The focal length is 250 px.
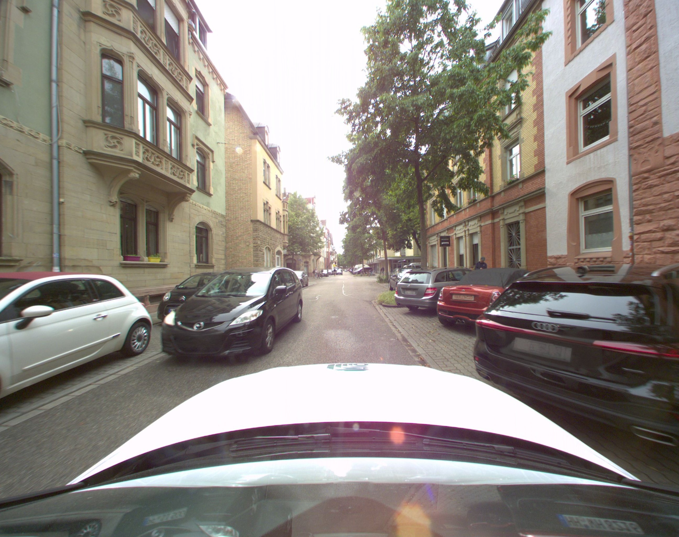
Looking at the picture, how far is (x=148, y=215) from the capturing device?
30.8ft

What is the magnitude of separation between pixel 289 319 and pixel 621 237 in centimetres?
970

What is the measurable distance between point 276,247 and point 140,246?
1672cm

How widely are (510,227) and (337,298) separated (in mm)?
9231

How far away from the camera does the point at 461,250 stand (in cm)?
1782

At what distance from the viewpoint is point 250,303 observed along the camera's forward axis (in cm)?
472

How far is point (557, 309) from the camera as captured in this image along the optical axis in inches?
87.2

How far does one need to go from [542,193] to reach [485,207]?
3.96 meters

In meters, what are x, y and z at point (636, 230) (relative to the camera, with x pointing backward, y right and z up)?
(-6.77, 7.77, 0.97)

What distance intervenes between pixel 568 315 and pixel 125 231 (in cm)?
1092

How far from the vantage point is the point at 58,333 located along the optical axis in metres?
3.18

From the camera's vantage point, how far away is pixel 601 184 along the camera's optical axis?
7952 millimetres

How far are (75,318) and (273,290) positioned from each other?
348 centimetres

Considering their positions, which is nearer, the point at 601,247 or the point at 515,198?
the point at 601,247

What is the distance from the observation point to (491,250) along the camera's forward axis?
13.7 meters

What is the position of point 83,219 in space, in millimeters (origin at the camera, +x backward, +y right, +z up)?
(-6586, -6749, 1216)

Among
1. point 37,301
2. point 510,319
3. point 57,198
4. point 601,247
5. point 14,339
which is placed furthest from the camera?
point 601,247

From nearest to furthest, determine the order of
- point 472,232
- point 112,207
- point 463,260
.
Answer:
1. point 112,207
2. point 472,232
3. point 463,260

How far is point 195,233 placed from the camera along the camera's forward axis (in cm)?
1191

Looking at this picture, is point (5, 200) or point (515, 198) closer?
point (5, 200)

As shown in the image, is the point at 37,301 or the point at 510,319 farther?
the point at 37,301

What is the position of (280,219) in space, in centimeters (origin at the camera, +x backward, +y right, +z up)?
(-2761, -692, 507)

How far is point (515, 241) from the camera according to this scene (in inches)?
483
